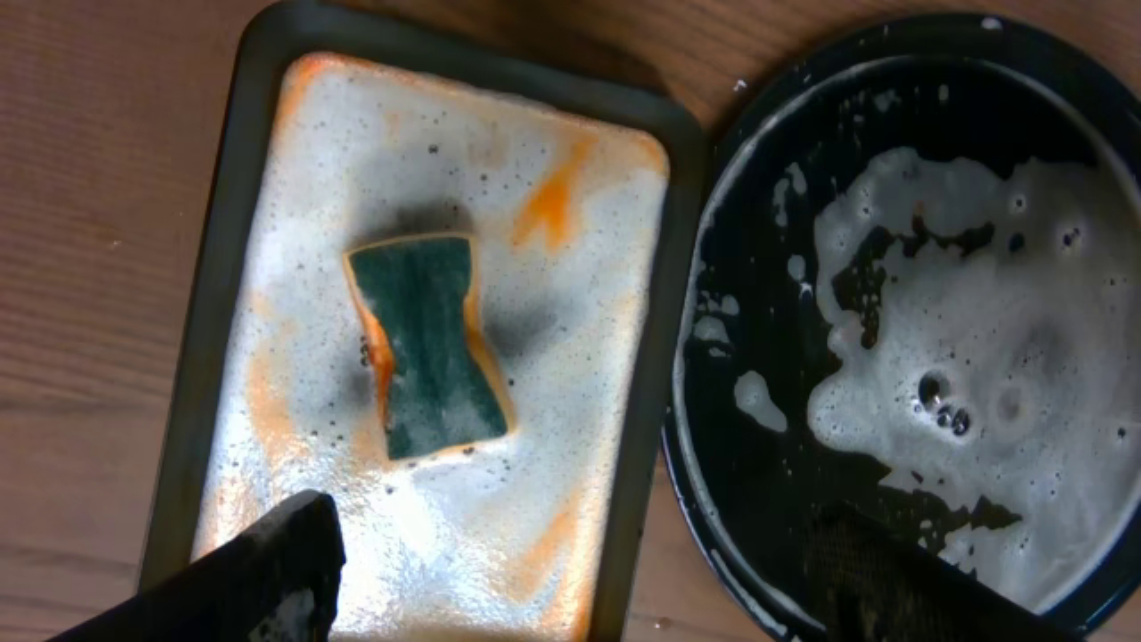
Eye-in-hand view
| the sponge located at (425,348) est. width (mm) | 49 |
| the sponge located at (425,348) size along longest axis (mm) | 88 |
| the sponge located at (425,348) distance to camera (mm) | 235 |
